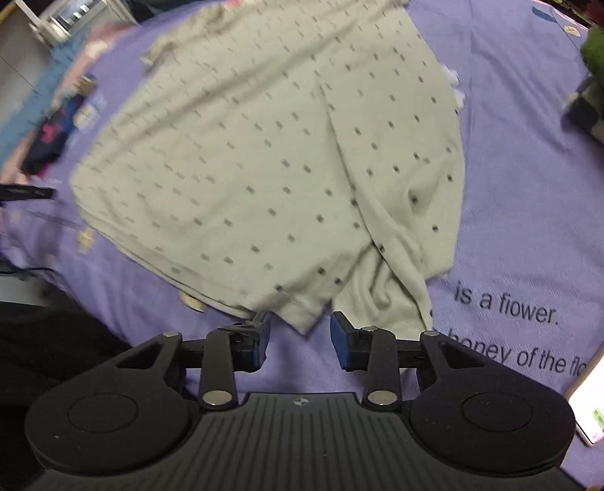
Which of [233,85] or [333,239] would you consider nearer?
[333,239]

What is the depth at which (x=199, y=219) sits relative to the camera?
0.24 m

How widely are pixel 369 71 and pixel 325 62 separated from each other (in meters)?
0.06

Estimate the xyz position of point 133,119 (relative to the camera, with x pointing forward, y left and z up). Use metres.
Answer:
(0.352, 0.265, 0.200)

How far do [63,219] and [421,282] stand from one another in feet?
1.58

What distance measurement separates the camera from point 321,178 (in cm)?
22.1

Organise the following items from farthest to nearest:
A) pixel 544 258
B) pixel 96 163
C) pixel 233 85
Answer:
pixel 96 163 → pixel 233 85 → pixel 544 258

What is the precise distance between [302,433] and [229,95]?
1.115ft

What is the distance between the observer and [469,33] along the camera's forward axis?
22.6 centimetres

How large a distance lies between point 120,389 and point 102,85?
713 millimetres

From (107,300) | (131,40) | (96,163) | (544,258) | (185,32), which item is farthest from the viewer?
(131,40)

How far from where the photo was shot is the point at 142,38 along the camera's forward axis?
0.48m

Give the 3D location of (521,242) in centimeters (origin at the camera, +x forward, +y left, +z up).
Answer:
(15.0, -15.1, 0.3)

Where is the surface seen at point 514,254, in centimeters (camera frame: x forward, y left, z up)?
(15.0, -14.3, -0.5)

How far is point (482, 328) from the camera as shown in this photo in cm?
14.4

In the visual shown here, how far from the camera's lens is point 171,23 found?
0.47 meters

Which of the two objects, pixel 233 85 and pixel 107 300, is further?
pixel 233 85

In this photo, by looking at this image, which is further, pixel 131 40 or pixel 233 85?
pixel 131 40

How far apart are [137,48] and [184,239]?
60.9 cm

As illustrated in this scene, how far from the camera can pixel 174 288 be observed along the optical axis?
0.738 ft

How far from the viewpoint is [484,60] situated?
0.21 metres

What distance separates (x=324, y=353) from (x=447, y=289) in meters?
0.09

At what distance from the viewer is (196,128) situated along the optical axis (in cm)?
28.5
